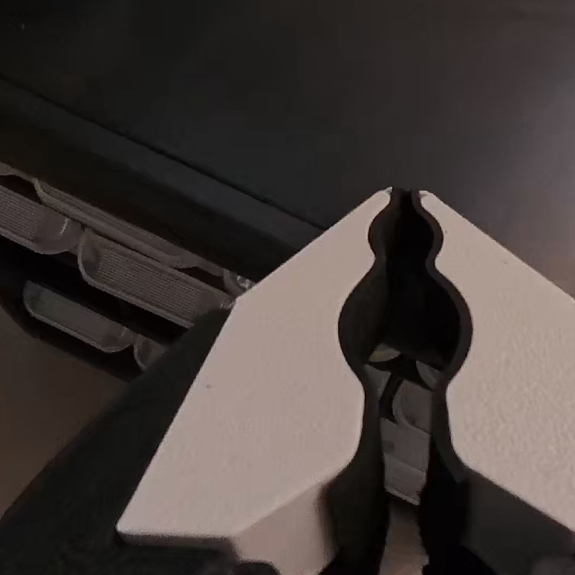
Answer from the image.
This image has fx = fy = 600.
The black cabinet at (280,37) — depth? 179 millimeters
In the actual world, pixel (8,415) is how far from the black cabinet at (280,37)? 256 millimeters
What's the camera's distance to pixel (354,136)? 162 millimeters
What distance separates pixel (8,415) from the camera? 348 millimeters
Which is farther away in this picture, pixel (469,93) or pixel (39,307)? pixel (39,307)
